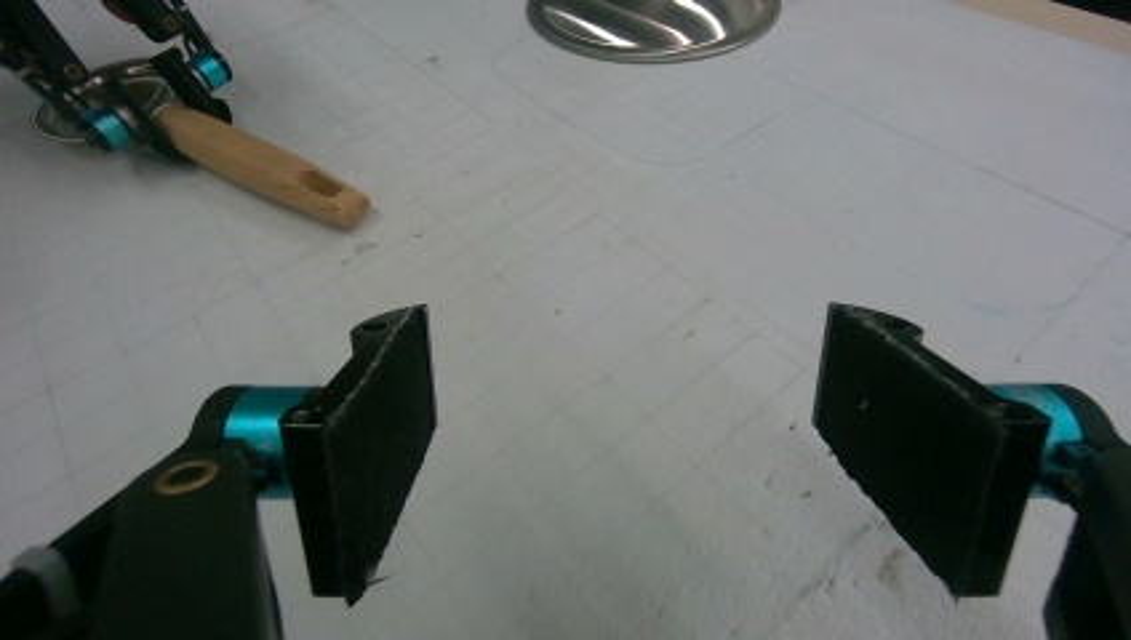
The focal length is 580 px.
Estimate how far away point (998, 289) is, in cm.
19.3
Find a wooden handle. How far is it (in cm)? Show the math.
Pixel: (238, 153)
Edge pixels: (248, 188), (269, 145)
Span in the image = sqrt((269 - 248)**2 + (188 - 145)**2) = 48 px
True span ~ 2.0 cm
Distance from the camera = focal length * true span / span in the image = 580 * 2.0 / 48 = 24.2 cm
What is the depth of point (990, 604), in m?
0.135
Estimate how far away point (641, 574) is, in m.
0.145
